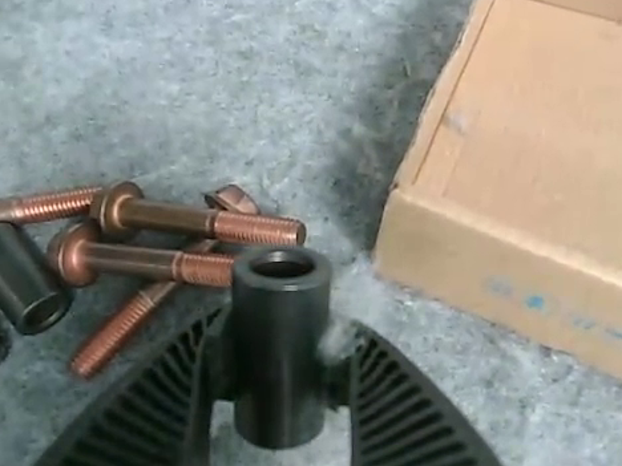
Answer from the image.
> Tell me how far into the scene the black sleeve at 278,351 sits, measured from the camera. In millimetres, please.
114
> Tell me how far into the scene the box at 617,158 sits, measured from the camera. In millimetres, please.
217
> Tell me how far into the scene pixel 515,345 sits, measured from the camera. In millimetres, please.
185
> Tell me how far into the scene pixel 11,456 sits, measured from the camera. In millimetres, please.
174
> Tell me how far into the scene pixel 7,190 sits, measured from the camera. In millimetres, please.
212
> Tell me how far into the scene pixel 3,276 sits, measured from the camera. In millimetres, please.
184
